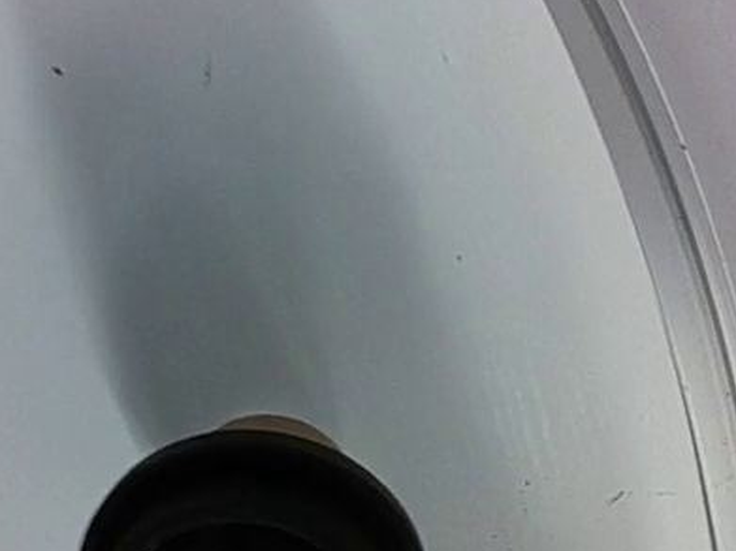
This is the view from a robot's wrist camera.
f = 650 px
how far away is the spot at pixel [181, 461] from the camera in this shot
Answer in cm. No need to be exact. Number only.
Answer: 14
From this vantage point, how far off is the spot at pixel [247, 166], in cm? No need to be exact. Number only.
Answer: 23
Please compare the spot at pixel [100, 298] and the spot at pixel [686, 258] and say which is nearer to the camera.
Answer: spot at pixel [100, 298]
If you measured from the camera, would the spot at pixel [424, 204] or the spot at pixel [204, 535] be closer?
Answer: spot at pixel [204, 535]
